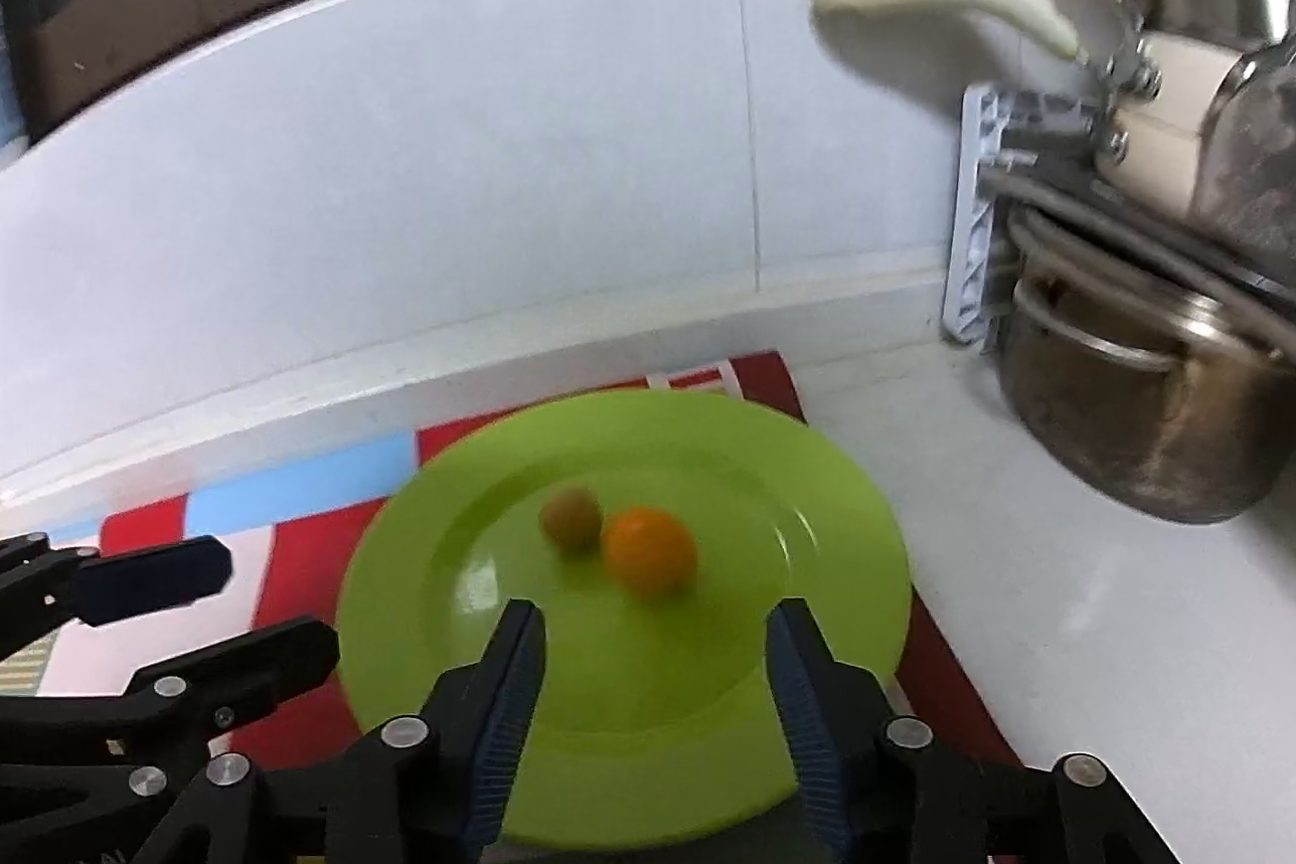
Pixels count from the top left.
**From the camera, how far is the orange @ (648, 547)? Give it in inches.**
8.7

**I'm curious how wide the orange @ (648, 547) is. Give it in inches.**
1.4

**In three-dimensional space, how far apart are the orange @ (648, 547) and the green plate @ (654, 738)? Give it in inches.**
2.7

